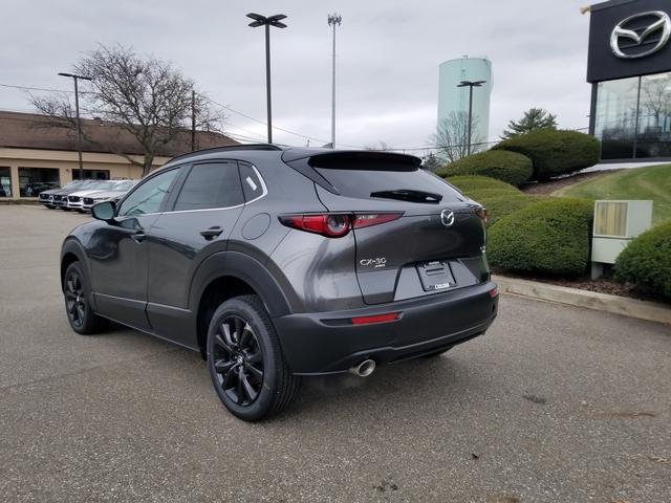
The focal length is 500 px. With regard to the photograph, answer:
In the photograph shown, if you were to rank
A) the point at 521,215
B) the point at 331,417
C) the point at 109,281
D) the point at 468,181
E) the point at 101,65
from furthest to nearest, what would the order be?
the point at 101,65
the point at 468,181
the point at 521,215
the point at 109,281
the point at 331,417

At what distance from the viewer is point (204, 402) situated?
3330 millimetres

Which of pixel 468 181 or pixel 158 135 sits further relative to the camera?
pixel 158 135

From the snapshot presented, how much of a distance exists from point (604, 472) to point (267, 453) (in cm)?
173

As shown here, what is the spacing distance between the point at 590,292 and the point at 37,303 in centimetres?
675

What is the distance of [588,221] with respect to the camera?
22.0 feet

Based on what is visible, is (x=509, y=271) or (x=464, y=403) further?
(x=509, y=271)

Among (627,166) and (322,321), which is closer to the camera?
(322,321)

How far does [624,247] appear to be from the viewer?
601 cm

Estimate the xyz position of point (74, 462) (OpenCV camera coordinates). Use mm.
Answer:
(-1344, 1089, 2598)

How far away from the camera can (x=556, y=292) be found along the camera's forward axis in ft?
20.3

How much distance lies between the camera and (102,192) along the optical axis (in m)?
23.3

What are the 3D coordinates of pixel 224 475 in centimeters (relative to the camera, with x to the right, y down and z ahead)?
(-55, 111, 251)

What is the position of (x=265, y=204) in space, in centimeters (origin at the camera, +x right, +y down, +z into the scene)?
(-41, -28, 298)

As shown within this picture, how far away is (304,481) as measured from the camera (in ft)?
8.07

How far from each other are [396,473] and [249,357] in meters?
1.07

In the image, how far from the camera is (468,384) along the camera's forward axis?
12.0 feet

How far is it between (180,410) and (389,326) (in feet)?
4.95

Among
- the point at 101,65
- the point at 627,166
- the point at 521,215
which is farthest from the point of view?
the point at 101,65

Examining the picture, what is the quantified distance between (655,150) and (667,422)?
18.5 meters

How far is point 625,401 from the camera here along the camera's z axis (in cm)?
337

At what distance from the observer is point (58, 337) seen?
479 centimetres

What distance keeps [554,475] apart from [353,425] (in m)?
1.11
